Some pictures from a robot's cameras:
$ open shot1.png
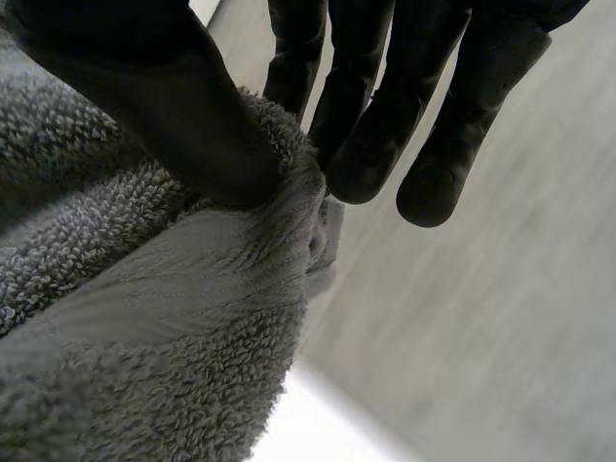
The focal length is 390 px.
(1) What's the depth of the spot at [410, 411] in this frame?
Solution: 22.4 inches
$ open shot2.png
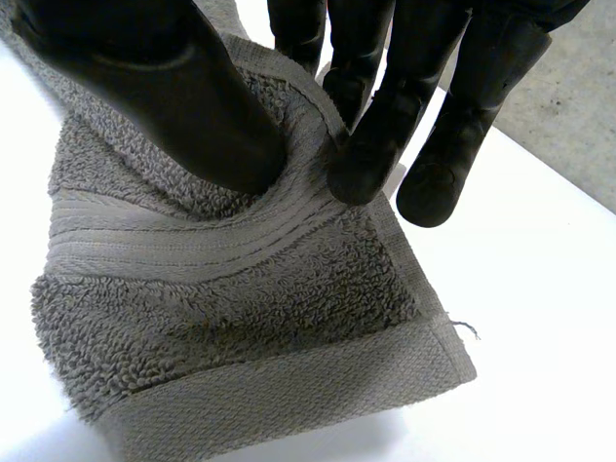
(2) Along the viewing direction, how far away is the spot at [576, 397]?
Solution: 13.1 inches
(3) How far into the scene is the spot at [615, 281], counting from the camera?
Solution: 17.5 inches
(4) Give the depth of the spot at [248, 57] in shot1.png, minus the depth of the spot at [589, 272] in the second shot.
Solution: 14.3 inches
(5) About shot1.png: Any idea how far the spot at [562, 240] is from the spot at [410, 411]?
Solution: 12.7 inches
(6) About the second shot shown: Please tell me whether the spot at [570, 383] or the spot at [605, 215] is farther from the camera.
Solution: the spot at [605, 215]
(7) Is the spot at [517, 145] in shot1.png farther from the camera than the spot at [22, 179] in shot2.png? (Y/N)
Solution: Y
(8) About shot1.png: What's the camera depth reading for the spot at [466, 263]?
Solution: 22.2 inches
